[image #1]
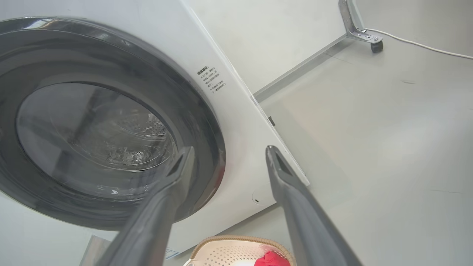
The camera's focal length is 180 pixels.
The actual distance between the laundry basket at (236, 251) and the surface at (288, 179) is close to 17.7 inches.
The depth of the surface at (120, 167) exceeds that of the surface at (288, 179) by 13.9 inches.
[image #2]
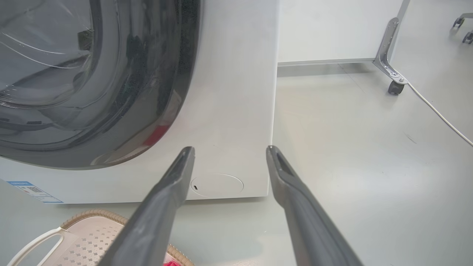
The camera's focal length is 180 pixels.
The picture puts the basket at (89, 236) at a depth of 11.8 inches.
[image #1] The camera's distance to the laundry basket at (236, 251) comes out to 17.2 inches.
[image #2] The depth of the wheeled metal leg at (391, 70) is 27.1 inches.
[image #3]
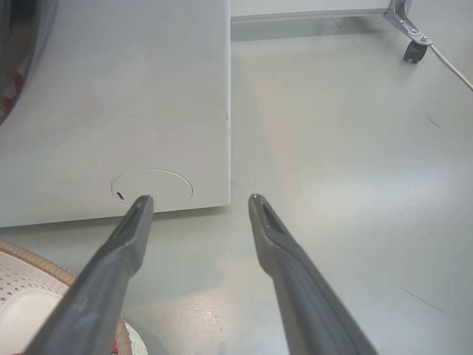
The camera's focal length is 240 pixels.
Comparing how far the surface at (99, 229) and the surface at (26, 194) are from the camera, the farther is the surface at (99, 229).
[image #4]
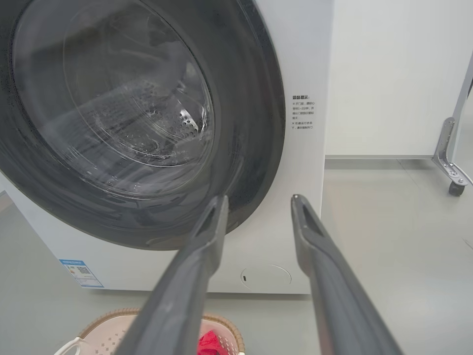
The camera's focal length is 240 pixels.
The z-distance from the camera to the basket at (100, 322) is 16.9 inches.
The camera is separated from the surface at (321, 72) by 10.6 inches.
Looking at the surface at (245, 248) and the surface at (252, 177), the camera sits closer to the surface at (252, 177).
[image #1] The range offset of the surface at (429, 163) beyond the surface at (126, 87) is 5.1 inches.
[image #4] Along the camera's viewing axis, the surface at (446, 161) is 32.4 inches out.
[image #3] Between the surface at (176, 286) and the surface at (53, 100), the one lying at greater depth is the surface at (176, 286).
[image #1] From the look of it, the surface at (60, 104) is 12.1 inches from the camera.
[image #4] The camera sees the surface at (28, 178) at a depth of 16.4 inches.
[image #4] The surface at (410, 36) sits 25.9 inches from the camera.
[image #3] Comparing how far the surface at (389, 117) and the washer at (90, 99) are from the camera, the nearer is the washer at (90, 99).
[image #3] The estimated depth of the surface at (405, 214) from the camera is 15.4 inches.
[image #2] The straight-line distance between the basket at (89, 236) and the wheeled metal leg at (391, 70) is 40.9 inches.
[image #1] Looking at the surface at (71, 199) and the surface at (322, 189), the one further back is the surface at (322, 189).
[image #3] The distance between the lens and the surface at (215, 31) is 6.4 inches.
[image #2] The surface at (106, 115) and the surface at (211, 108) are 4.6 inches apart.
